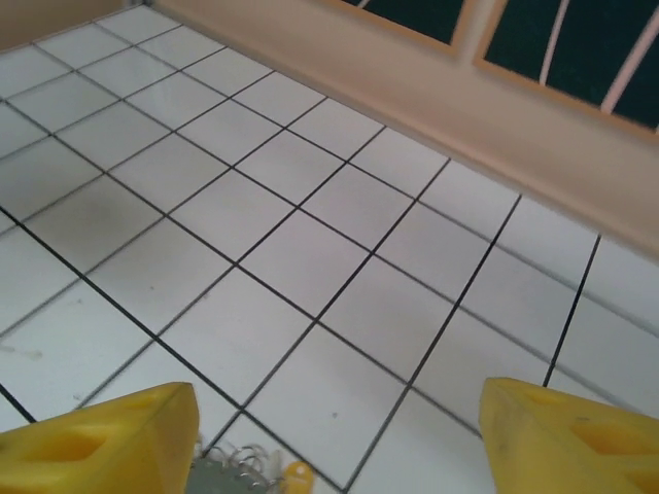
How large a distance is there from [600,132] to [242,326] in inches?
17.27

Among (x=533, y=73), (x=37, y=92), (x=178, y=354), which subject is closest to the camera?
(x=178, y=354)

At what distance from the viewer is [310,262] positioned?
0.415 metres

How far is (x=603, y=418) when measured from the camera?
7.0 centimetres

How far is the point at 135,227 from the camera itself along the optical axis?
1.372 feet

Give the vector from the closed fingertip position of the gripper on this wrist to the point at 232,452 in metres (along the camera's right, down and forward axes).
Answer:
(-0.075, 0.117, 0.211)

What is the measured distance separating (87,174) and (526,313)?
497mm

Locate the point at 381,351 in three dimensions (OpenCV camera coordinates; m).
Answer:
(0.047, 0.090, 0.365)

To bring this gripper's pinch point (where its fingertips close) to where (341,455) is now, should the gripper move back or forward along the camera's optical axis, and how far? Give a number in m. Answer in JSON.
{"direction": "forward", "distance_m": 0.218}

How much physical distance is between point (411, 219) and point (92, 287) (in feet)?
1.092

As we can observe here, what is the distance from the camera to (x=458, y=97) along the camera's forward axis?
1.706 feet

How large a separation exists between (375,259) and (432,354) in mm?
112

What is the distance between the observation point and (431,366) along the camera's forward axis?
361 millimetres

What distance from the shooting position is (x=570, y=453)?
0.060 meters

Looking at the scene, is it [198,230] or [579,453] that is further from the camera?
[198,230]

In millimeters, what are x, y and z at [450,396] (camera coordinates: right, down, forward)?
(104, 125, 347)

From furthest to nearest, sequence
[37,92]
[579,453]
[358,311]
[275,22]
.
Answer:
[275,22] > [37,92] > [358,311] > [579,453]

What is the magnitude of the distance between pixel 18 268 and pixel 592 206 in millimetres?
637

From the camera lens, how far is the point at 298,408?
1.078 ft

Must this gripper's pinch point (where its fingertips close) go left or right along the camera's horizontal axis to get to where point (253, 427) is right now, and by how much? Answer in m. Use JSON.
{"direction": "left", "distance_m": 0.061}

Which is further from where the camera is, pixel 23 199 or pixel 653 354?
pixel 23 199

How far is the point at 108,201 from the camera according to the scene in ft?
1.430

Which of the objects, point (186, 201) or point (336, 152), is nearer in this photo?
point (186, 201)

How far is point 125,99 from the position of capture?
543 millimetres

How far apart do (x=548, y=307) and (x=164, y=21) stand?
28.27 inches

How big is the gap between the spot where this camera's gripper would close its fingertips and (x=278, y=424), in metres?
0.252

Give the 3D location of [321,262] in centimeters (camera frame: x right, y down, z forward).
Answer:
(-0.8, 1.2, 41.6)
